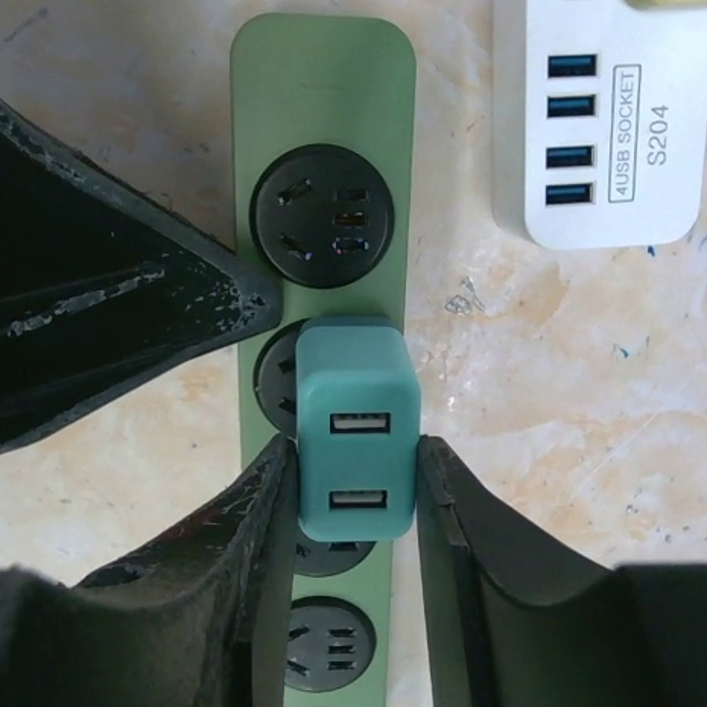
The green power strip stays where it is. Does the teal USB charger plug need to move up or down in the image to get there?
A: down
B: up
B
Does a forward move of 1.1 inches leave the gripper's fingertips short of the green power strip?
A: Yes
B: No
A
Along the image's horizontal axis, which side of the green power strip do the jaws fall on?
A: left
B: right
B
